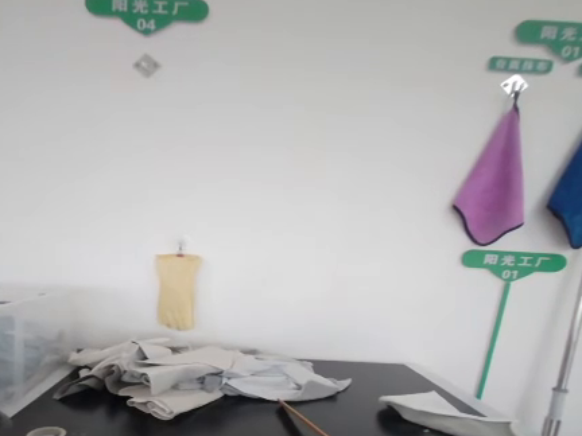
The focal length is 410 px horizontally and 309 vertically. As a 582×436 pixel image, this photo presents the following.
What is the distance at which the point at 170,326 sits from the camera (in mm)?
1219

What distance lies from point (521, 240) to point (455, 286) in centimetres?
25.7

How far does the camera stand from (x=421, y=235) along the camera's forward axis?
1373mm

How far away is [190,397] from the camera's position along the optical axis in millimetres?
726

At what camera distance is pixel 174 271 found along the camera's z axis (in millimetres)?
1244

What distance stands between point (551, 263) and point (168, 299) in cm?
122.0

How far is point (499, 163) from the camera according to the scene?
4.559 ft

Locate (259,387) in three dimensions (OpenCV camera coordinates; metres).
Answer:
(-0.065, 0.504, 0.844)

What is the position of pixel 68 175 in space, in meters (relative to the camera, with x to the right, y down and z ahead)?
(-0.646, -0.158, 1.221)

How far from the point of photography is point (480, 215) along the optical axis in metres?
1.37

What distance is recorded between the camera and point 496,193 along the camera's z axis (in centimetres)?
136.4

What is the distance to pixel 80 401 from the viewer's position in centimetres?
79.6

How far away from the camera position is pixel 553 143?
1.42 metres

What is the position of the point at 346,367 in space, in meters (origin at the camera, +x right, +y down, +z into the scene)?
(0.170, 0.585, 1.155)
